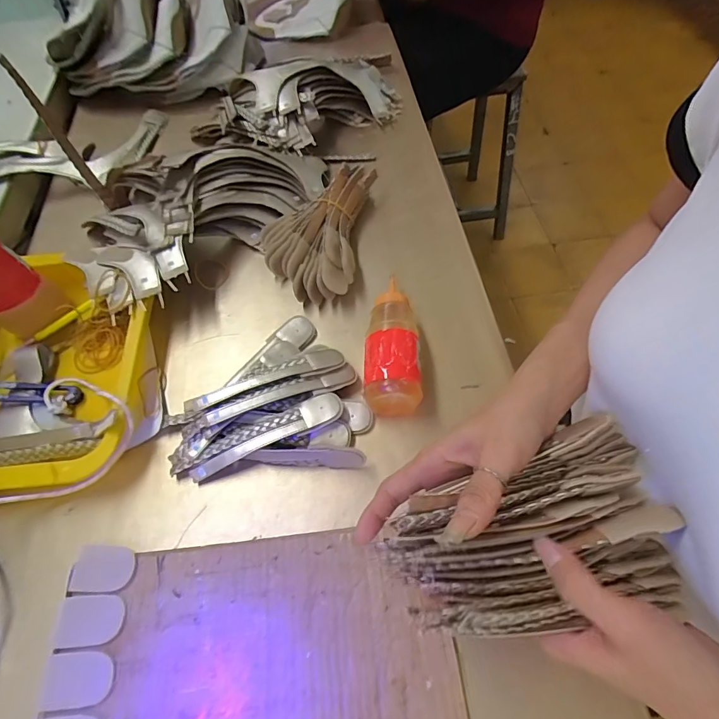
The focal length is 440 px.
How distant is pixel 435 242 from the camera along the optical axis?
0.513 meters

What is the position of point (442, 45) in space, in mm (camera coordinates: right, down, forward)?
(166, -624, 878)

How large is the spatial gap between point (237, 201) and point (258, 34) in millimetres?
515

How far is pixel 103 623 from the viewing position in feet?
1.050

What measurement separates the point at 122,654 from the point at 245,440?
17.0cm

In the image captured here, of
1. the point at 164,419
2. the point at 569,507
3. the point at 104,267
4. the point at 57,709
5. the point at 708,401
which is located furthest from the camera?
the point at 104,267

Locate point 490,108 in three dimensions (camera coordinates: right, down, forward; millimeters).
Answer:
(412, -792, 1391)

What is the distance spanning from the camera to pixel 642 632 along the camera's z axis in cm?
20.7

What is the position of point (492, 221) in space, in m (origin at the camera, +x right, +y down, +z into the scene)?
(0.441, -0.457, 1.455)

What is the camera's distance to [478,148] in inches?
60.66

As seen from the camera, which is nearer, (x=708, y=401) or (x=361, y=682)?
(x=708, y=401)

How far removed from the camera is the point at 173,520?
36.5 centimetres

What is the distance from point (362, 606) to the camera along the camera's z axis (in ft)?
1.057

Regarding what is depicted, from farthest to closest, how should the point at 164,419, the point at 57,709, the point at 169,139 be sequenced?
the point at 169,139 > the point at 164,419 > the point at 57,709

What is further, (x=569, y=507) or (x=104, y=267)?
(x=104, y=267)

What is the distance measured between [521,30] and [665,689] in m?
1.183

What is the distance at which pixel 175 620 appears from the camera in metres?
0.320

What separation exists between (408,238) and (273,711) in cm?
45.5

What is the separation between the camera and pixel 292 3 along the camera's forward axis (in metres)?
0.816

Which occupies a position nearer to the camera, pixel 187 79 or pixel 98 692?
pixel 98 692

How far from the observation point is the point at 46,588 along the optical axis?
33.9 cm

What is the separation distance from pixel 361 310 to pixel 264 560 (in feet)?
0.839

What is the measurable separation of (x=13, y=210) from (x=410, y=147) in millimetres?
530
